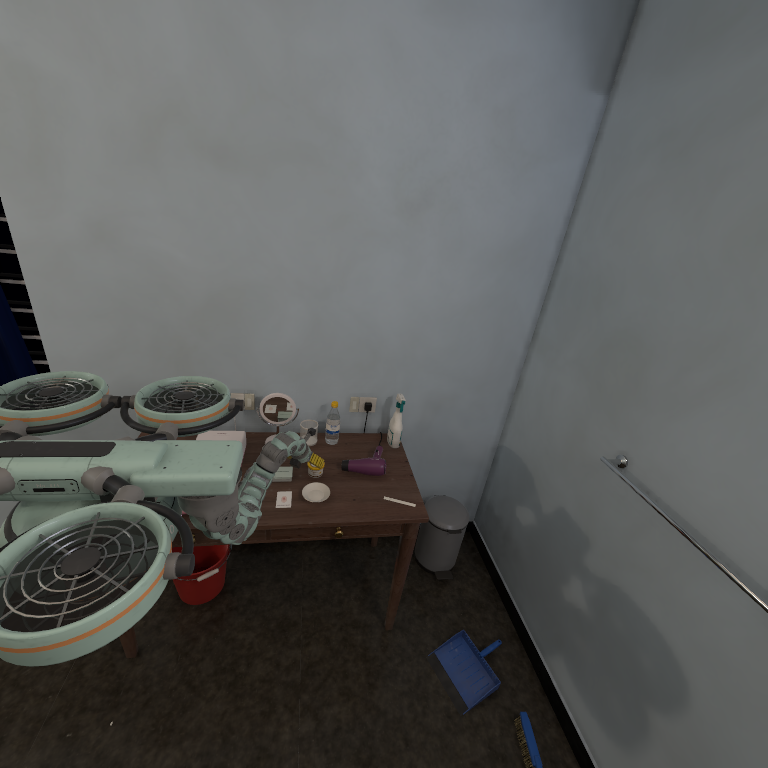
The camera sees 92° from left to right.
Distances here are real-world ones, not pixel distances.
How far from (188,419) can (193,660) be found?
4.155ft

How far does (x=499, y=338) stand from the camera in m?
1.798

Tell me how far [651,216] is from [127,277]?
1864 millimetres

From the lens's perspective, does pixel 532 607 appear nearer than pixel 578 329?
No

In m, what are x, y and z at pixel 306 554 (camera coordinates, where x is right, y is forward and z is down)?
(-0.437, 2.083, 0.961)

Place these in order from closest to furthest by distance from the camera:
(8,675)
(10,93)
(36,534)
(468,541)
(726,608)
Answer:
(36,534) < (726,608) < (10,93) < (8,675) < (468,541)

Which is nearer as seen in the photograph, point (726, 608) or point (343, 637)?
point (726, 608)

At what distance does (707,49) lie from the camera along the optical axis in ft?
3.479

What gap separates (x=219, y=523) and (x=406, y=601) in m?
1.416

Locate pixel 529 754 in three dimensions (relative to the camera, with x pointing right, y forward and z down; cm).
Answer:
(54.8, 139.4, 139.7)

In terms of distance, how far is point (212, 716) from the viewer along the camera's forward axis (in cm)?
140.2

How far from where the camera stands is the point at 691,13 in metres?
1.110

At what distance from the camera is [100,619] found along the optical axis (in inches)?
19.76

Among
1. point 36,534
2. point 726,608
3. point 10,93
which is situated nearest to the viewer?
point 36,534

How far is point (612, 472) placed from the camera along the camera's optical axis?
52.24 inches

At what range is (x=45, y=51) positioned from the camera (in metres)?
1.094

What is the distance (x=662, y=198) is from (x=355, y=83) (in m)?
1.077

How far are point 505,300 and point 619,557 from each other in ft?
3.635

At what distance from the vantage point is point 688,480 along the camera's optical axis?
1067mm

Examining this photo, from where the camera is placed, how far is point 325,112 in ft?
4.191

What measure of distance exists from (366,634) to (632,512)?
1283 mm

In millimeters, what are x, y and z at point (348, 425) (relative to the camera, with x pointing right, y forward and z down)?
(-180, 1872, 210)

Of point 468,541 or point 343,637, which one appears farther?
point 468,541
